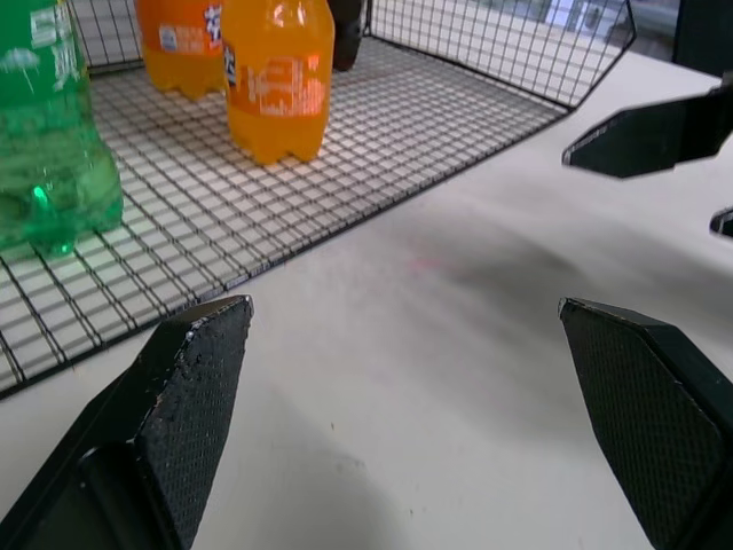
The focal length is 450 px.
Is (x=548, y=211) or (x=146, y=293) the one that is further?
(x=548, y=211)

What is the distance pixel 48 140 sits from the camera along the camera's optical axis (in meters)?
0.166

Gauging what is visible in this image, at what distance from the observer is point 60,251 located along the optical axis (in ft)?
0.625

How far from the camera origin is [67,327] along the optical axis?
16.6 cm

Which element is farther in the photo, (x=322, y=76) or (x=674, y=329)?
(x=322, y=76)

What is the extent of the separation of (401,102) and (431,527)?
12.71 inches

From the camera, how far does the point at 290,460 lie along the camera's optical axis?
5.47 inches

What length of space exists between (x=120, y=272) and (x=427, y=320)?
131mm

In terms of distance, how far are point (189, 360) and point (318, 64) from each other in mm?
210

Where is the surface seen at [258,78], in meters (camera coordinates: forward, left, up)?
(0.233, 0.055, 0.104)

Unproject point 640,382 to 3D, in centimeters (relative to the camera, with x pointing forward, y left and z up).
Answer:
(7.3, -4.5, -1.7)

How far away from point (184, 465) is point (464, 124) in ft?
1.095

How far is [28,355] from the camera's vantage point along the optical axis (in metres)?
0.155

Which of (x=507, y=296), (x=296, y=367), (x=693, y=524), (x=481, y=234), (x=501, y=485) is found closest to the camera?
(x=693, y=524)

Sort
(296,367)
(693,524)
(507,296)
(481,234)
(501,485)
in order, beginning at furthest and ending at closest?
(481,234) > (507,296) > (296,367) > (501,485) > (693,524)

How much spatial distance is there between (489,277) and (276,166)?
0.141 metres

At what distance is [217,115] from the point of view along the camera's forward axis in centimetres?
30.7

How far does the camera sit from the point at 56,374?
15.0 cm

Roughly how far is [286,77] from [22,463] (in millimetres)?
198

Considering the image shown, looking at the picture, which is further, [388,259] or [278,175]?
[278,175]

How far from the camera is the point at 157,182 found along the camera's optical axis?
241 millimetres

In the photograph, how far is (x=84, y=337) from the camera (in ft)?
0.536

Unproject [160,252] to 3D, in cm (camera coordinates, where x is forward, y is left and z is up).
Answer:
(20.2, 9.1, 1.2)
